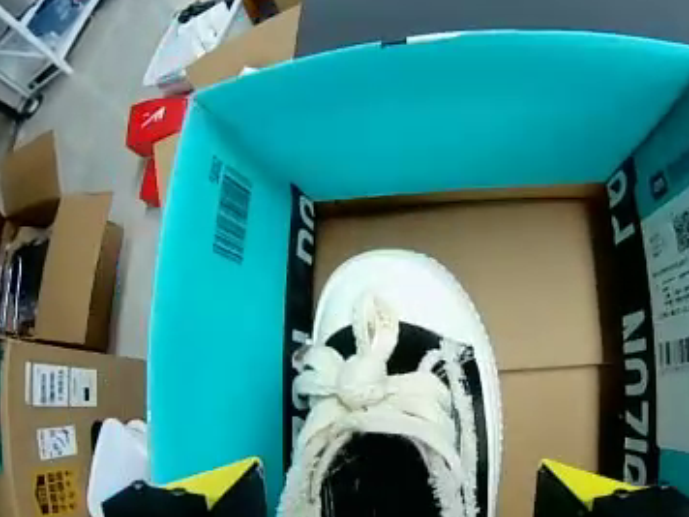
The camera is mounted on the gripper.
> is the teal shoebox at (227, 254) closer than 10 in to the camera
Yes or no?
Yes.
> Which sits closer to the camera, the point at (465, 124) or the point at (546, 221), in this frame?
The point at (465, 124).
> Let me know the depth of the point at (122, 161). Answer in inches.
~60.3 in.
> I want to know how far the point at (151, 457) is from the teal shoebox at (227, 254). Answer in inches.
~3.5 in.
> Estimate depth: the point at (616, 223). Answer in inches.
~7.8 in.
> How far off is the point at (511, 113) from whoever took this picture (inches)?
~6.5 in.
> Work out how far the point at (151, 457) is from the camera's viewpoint. Answer in inches.
~4.7 in.
